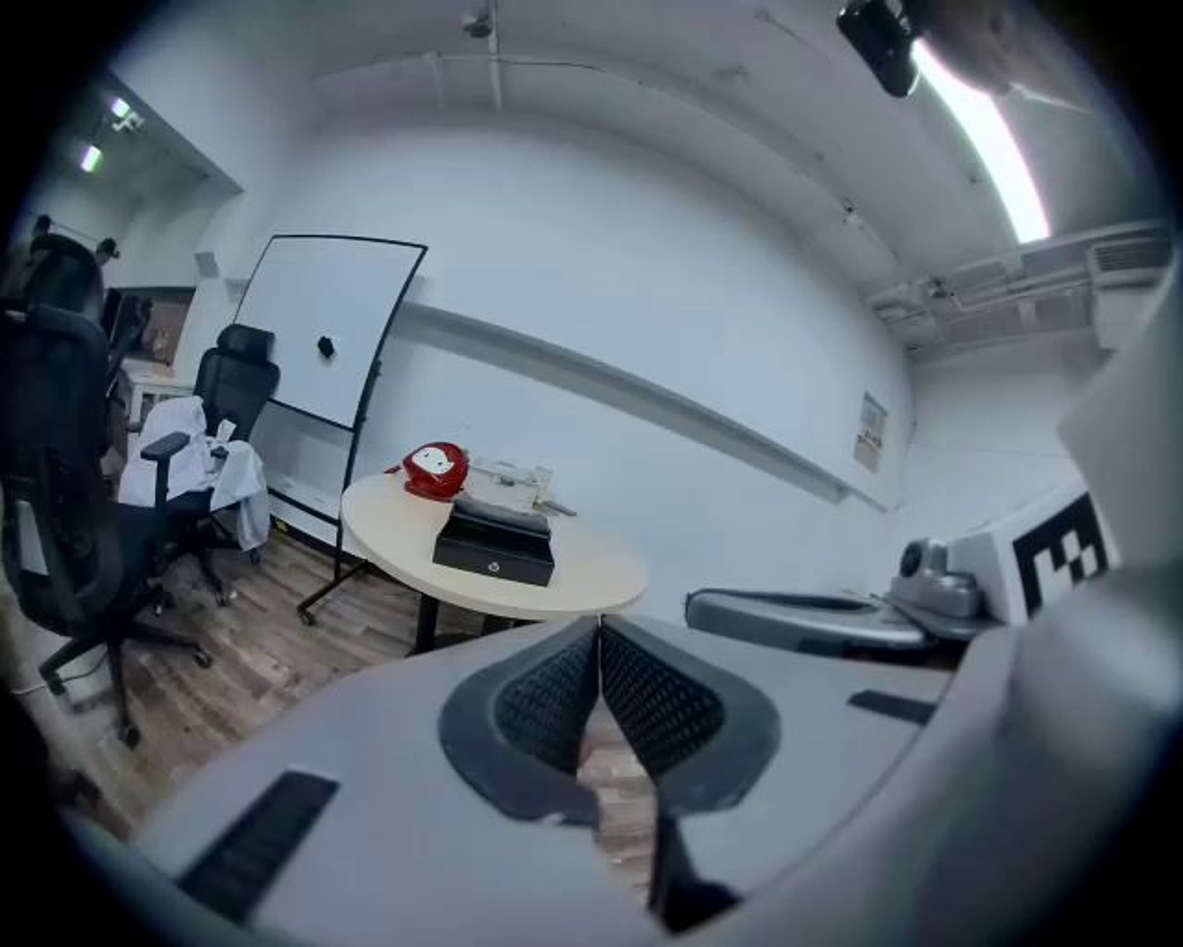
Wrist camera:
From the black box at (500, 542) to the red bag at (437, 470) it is 43.6 centimetres.
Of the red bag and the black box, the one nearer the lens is the black box.
